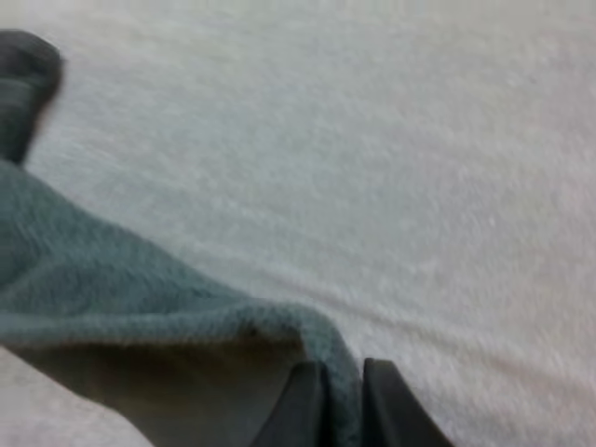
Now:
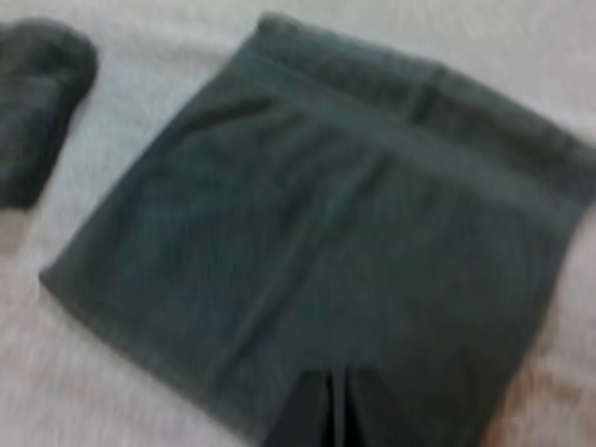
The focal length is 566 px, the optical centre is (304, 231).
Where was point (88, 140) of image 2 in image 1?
[58, 139]
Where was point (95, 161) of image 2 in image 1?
[64, 157]
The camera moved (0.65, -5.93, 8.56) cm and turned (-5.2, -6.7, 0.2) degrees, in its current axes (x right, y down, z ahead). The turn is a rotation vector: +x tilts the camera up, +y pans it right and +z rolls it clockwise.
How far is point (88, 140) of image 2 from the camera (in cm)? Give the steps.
Same point in image 1: (58, 139)
Lens distortion: small
Corrected for the turn = (58, 139) rotated by (5.2, 6.7, -0.2) degrees = (129, 91)
Disparity in y = 91 - 140 = -49 px
Pixels from centre = 91 - 231 = -140 px
Depth = (focal length · move down - pixels from centre · move ahead) / disparity = (566 · (-5.93) - (-140) · 8.56) / (-49) = (-3356.38 - (-1198.4)) / (-49) = -2157.98 / (-49) = 44.0 cm
